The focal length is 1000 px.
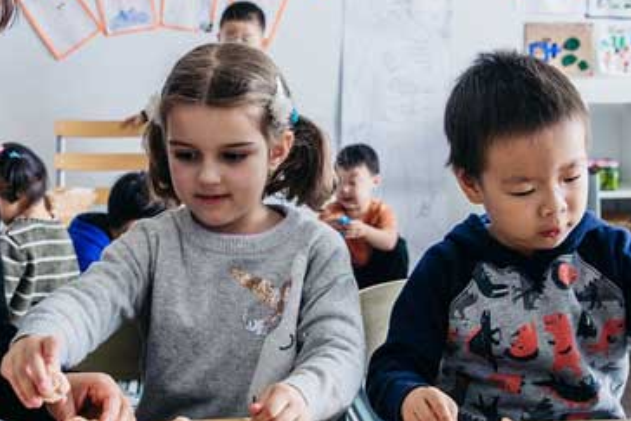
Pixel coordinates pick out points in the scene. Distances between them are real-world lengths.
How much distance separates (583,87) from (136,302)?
3.70 metres

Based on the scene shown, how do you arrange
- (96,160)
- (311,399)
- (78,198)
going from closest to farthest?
(311,399)
(78,198)
(96,160)

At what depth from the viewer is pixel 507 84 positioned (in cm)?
125

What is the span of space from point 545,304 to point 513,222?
0.12 meters

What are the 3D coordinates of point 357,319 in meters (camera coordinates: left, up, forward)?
(-0.05, -0.14, 1.30)

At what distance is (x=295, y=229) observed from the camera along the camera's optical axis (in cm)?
140

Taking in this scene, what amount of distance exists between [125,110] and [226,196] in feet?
9.93

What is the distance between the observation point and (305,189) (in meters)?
1.54

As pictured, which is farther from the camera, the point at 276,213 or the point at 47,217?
the point at 47,217

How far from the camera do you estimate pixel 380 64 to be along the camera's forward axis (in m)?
4.47

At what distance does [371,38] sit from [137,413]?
328 cm

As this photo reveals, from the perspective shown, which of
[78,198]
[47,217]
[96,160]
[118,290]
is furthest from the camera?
[96,160]

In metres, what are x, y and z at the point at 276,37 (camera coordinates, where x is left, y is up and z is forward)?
(0.17, 0.75, 4.37)

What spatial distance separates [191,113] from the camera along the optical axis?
133cm

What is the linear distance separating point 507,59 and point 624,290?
322 mm

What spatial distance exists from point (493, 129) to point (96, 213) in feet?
5.09

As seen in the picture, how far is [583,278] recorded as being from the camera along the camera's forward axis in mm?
1290

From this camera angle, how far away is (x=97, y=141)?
421 cm

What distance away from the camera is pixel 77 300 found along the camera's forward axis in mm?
1226

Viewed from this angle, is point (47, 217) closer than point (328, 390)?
No

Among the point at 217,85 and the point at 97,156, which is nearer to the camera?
the point at 217,85

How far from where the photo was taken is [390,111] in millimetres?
4491

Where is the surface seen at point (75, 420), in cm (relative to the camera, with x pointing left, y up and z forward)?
(22, -19, 89)
